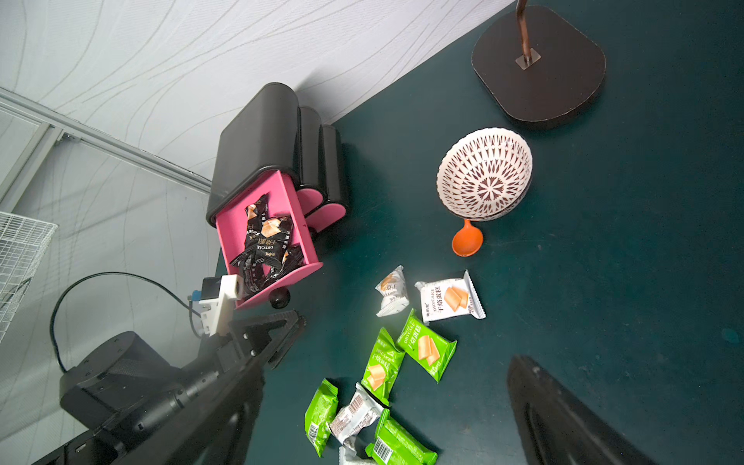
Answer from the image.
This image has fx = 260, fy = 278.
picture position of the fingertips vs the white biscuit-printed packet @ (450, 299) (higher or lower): lower
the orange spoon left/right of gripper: right
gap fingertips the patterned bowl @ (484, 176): 32.6 cm
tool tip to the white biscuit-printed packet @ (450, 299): 26.2 cm
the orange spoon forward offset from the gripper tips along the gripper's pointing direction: 25.3 cm
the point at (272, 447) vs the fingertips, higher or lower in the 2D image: lower
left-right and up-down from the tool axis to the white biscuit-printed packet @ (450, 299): right: 9.3 cm and down: 14.0 cm
